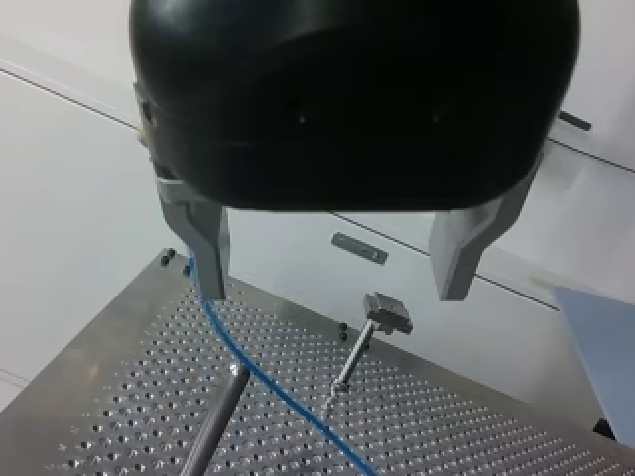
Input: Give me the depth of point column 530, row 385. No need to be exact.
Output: 1296 millimetres.
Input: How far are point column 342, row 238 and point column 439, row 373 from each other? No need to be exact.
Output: 487 millimetres.
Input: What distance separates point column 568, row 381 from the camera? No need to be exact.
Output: 1287 millimetres.
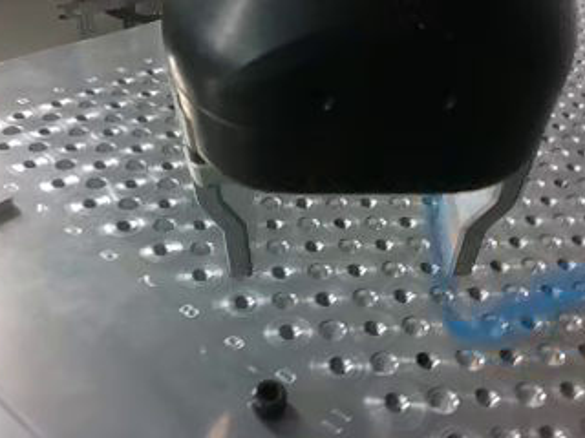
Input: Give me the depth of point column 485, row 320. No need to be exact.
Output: 190 millimetres.
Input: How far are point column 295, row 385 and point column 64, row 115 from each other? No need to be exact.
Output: 187 millimetres.
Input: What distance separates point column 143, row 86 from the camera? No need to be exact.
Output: 309 millimetres.
